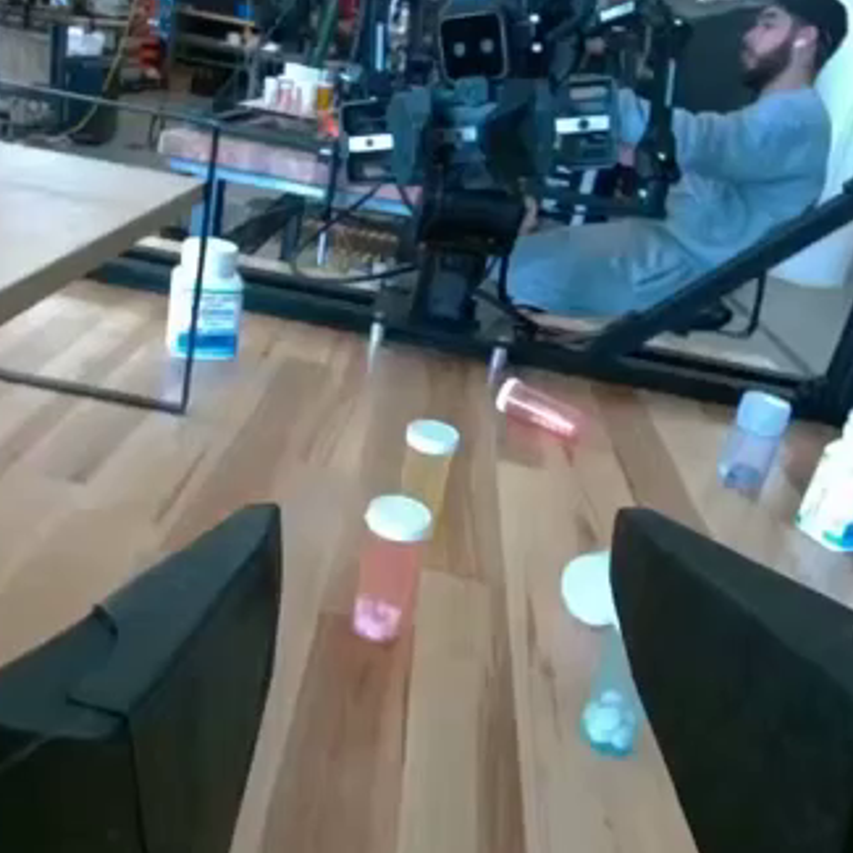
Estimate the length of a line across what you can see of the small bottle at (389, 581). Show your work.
Physical span ≈ 6.5 cm
Edges: (382, 642), (401, 496)
Apparent span = √((401 − 382)² + (642 − 496)²) = 147 px
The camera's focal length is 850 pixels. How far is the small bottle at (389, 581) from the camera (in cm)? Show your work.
Depth = focal length × physical span / apparent span = 850 × 6.5 / 147 = 37.6 cm
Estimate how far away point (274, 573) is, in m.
0.10
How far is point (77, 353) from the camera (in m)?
0.59
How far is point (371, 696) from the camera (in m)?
0.34
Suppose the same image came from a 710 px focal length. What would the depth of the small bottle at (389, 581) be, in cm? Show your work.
Depth = focal length × physical span / apparent span = 710 × 6.5 / 147 = 31.4 cm
